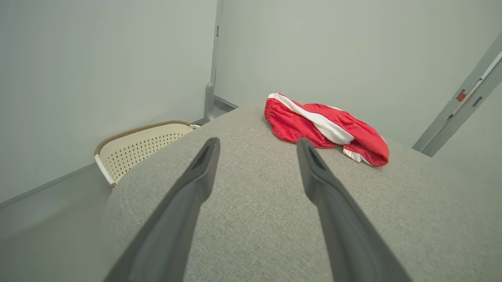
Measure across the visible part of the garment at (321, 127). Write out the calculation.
Physical size ~ 22.8 cm
Opposite edges: (264, 111), (387, 146)
Size in pixels = sqrt((387 - 264)**2 + (146 - 111)**2) = 128 px
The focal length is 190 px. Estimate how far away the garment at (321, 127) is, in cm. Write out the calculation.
Distance from the camera = focal length * physical size / size in pixels = 190 * 22.8 / 128 = 33.8 cm
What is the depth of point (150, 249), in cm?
5.5
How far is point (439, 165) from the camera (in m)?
0.388
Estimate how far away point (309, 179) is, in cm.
8.1
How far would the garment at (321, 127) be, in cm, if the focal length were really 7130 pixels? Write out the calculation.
Distance from the camera = focal length * physical size / size in pixels = 7130 * 22.8 / 128 = 1270.0 cm
